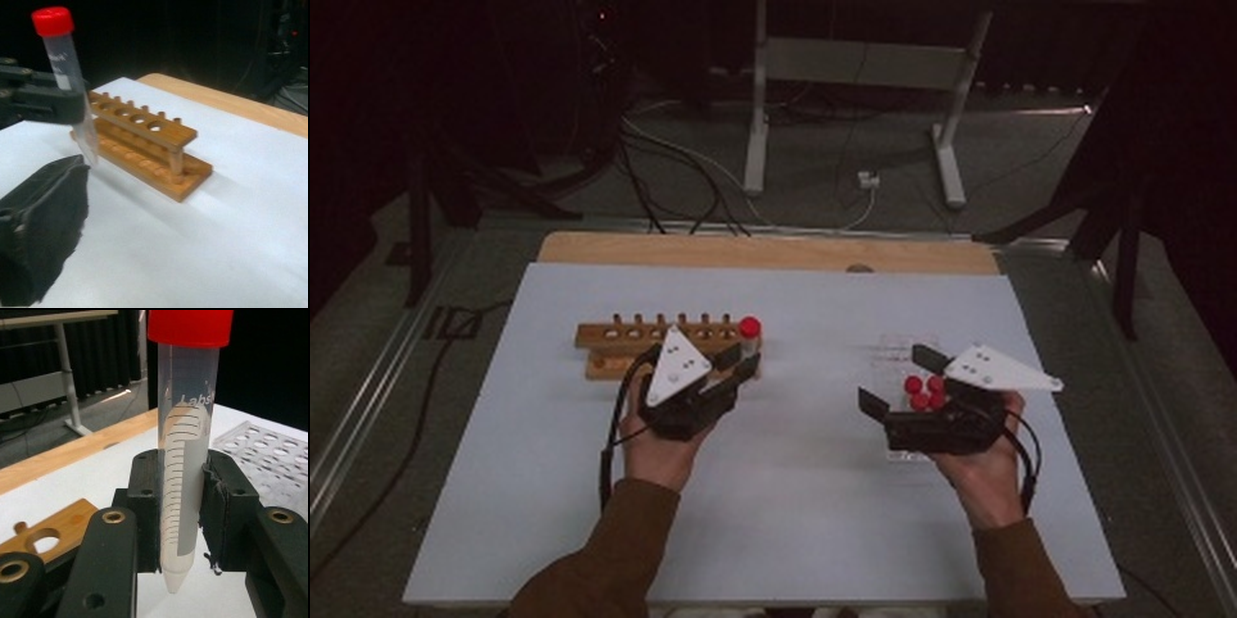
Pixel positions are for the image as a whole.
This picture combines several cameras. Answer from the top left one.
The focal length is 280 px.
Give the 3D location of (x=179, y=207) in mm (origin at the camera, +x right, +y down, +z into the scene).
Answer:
(30, 63, 329)

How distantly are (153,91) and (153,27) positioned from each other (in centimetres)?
121.0

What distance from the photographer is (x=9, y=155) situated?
0.465 metres

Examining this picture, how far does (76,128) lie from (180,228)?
0.162 meters

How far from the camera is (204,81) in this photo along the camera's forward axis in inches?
67.52

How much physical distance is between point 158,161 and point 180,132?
0.290 ft

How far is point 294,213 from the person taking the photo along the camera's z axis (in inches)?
11.68

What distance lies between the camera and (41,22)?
0.563ft

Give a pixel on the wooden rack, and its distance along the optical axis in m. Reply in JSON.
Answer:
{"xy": [146, 148], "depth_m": 0.407}

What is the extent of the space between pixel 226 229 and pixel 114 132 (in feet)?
0.790

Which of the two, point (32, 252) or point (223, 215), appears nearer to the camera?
point (32, 252)

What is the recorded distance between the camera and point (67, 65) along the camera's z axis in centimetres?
18.7

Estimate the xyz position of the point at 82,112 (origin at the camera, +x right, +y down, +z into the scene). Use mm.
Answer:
(-49, -29, 200)

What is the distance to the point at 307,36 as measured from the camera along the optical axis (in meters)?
1.798

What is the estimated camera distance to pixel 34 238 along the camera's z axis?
6.5cm

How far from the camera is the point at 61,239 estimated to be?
0.076 metres

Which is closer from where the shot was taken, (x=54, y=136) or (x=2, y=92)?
(x=2, y=92)

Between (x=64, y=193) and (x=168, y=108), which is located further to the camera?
(x=168, y=108)
